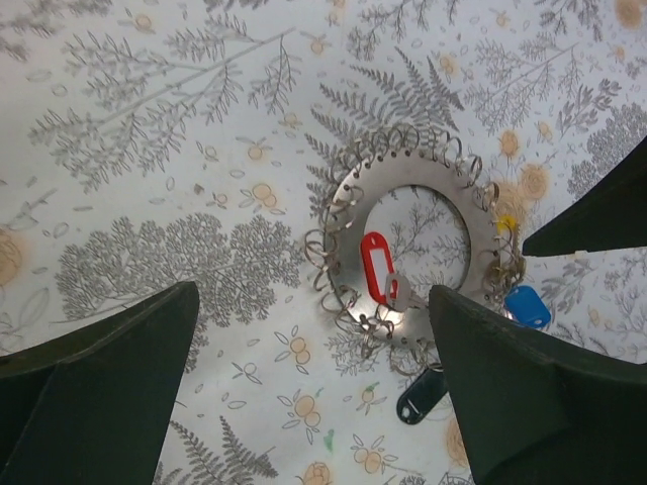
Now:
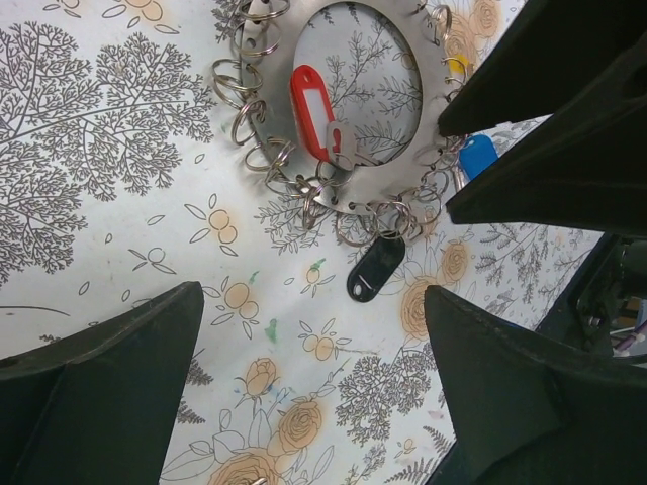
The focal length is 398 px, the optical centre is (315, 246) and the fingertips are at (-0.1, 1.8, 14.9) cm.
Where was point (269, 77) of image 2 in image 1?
[345, 241]
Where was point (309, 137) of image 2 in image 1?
[372, 286]
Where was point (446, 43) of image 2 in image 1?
[495, 208]
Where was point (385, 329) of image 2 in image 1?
[431, 453]
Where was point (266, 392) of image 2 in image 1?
out of view
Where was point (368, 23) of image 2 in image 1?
[426, 197]
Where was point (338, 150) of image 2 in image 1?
[394, 296]
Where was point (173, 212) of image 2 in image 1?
[266, 337]
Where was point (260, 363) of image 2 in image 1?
[316, 466]
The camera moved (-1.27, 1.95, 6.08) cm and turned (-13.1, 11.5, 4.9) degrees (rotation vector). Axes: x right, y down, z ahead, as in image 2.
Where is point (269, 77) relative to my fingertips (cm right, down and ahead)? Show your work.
Same point in image 1: (345, 241)
Lens distortion: small
Without the rotation = (345, 241) rotated by (13.1, -11.5, -4.9) degrees = (260, 148)
Shift in y = 148 - 77 = 71 px
Pixels from centre = 148 - 246 = -98 px
Depth = (focal length × move down - pixels from centre × move ahead) / shift = (398 × 1.95 - (-98) × 6.08) / 71 = (776.1 - (-595.84)) / 71 = 1371.94 / 71 = 19.3 cm
Right of the camera = (x - centre x) × depth / focal length = (269 - 315) × 19.3 / 398 = -2.2 cm
Down from the camera = (y - centre y) × depth / focal length = (77 - 246) × 19.3 / 398 = -8.2 cm
From the fingertips = (right, down, depth) - fingertips = (-2.2, -8.2, 19.3) - (-0.1, 1.8, 14.9) = (-2.1, -10.0, 4.4) cm
If I closed now, would that point be between the fingertips? no
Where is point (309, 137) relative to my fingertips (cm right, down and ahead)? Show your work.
Same point in image 1: (372, 286)
Lens distortion: small
Without the rotation = (372, 286) rotated by (13.1, -11.5, -4.9) degrees = (291, 193)
Shift in y = 193 - 137 = 56 px
Pixels from centre = 193 - 246 = -53 px
Depth = (focal length × move down - pixels from centre × move ahead) / shift = (398 × 1.95 - (-53) × 6.08) / 56 = (776.1 - (-322.24)) / 56 = 1098.34 / 56 = 19.6 cm
Right of the camera = (x - centre x) × depth / focal length = (309 - 315) × 19.6 / 398 = -0.3 cm
Down from the camera = (y - centre y) × depth / focal length = (137 - 246) × 19.6 / 398 = -5.4 cm
From the fingertips = (right, down, depth) - fingertips = (-0.3, -5.4, 19.6) - (-0.1, 1.8, 14.9) = (-0.2, -7.2, 4.7) cm
If I closed now, would that point be between the fingertips? no
